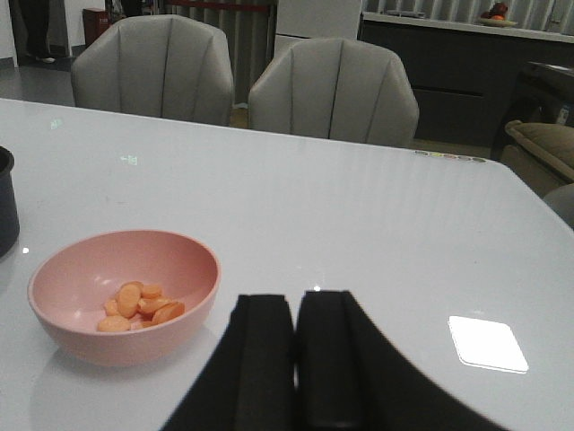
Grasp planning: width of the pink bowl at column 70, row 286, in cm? 12.0
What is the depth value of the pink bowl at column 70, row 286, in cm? 34.7
